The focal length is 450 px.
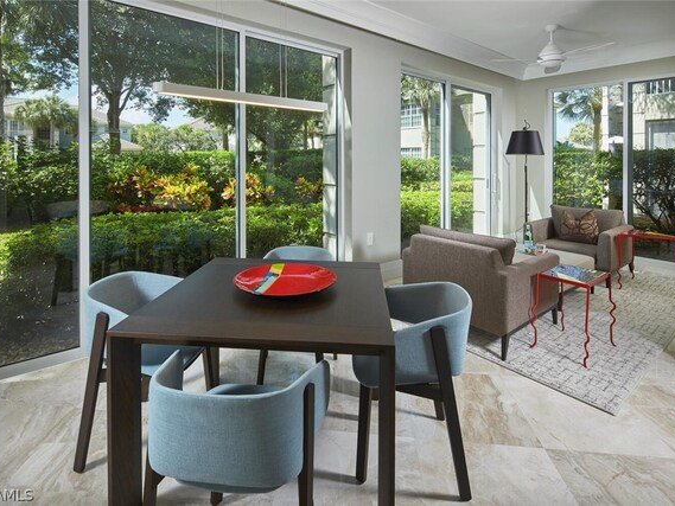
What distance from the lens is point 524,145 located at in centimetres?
555

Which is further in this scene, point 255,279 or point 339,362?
point 339,362

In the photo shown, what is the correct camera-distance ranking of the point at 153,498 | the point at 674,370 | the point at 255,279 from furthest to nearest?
the point at 674,370 > the point at 255,279 > the point at 153,498

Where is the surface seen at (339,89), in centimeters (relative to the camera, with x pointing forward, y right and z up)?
(461, 2, 166)

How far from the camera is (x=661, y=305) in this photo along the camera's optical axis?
432 centimetres

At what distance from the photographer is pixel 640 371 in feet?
9.48

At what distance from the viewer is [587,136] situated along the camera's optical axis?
252 inches

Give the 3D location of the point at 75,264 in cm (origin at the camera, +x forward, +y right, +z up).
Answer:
(307, -179, -8)

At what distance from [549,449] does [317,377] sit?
1.35m

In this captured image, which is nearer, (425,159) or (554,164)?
(425,159)

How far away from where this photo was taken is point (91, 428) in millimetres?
2027

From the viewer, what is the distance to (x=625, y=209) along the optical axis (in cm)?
613

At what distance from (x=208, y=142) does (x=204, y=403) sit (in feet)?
9.55

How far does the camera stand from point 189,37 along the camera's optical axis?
3501mm

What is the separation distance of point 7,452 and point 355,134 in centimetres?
372

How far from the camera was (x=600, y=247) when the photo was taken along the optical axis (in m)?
5.01

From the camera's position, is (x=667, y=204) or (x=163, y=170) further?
(x=667, y=204)

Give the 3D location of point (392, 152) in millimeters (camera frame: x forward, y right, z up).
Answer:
(4986, 595, 1102)

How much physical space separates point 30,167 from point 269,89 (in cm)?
202

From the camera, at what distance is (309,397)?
127 cm

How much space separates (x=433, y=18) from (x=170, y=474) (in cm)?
476

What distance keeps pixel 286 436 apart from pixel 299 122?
353 cm

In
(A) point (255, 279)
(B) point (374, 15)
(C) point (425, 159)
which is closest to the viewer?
(A) point (255, 279)
